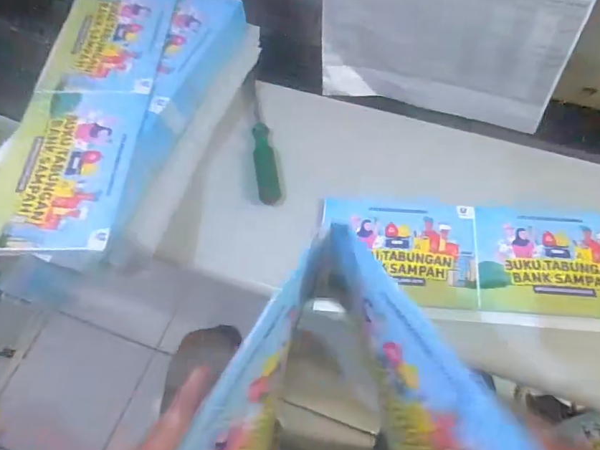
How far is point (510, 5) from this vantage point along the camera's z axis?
1.434 ft

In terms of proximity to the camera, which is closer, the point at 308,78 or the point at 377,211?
the point at 377,211

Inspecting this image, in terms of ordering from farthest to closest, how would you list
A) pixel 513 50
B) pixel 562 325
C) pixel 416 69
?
pixel 416 69 → pixel 513 50 → pixel 562 325

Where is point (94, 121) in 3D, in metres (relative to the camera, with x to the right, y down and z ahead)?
(-0.180, -0.092, 0.398)

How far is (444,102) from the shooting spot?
1.844 ft

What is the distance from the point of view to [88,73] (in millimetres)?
424

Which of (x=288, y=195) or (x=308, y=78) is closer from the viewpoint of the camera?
(x=288, y=195)

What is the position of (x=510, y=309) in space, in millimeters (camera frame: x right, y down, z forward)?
(194, 78, 381)

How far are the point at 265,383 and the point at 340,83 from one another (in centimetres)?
46.2

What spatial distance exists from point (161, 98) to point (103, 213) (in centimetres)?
12.0

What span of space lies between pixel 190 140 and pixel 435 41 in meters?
0.32

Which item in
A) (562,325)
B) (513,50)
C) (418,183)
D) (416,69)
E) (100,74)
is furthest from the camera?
(418,183)

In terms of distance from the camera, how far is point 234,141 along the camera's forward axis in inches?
19.60

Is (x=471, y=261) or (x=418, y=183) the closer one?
(x=471, y=261)

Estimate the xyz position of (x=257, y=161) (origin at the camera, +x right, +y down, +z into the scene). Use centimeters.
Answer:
(-4.5, -6.9, 47.2)

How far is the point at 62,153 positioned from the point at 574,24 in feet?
1.70

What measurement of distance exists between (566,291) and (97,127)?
0.45 metres

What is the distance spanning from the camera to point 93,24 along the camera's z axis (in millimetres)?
453

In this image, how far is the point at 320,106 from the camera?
58.8cm

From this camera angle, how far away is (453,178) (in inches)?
23.70

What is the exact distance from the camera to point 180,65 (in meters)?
0.42

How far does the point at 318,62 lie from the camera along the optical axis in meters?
0.56

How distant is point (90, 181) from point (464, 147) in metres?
0.46
